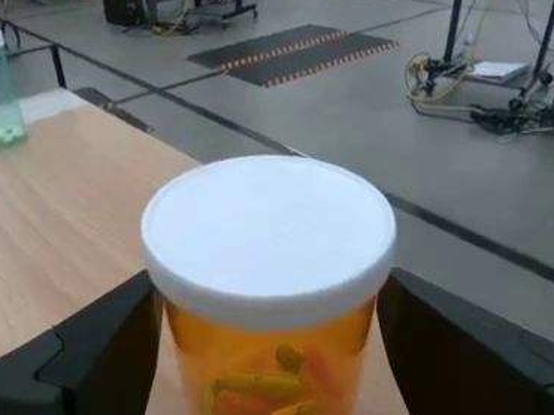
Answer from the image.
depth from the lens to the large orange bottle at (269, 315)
about 8.1 centimeters
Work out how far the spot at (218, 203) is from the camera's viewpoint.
about 9.6 centimeters
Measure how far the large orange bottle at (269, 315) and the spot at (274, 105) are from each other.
about 278.4 centimeters
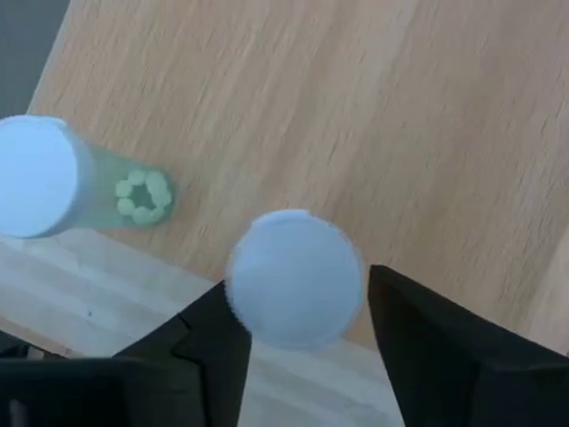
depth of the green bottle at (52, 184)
about 7.9 centimeters
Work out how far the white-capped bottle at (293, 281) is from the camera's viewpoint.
about 7.1 centimeters
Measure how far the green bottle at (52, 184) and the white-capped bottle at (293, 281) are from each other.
about 5.4 centimeters
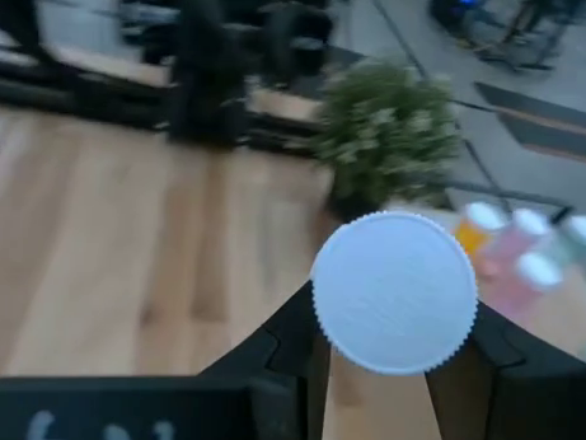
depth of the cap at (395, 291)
about 6.4 centimeters
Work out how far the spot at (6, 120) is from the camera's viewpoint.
about 51.9 centimeters
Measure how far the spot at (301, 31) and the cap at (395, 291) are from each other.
about 37.4 centimeters
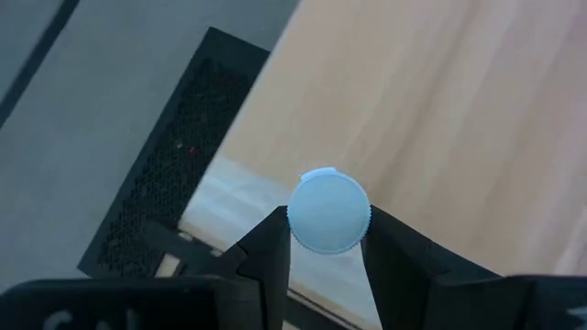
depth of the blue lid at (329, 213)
about 9.1 centimeters
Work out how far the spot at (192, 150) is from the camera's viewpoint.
about 58.0 centimeters
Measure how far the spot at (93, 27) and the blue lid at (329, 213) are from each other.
about 158.1 centimeters
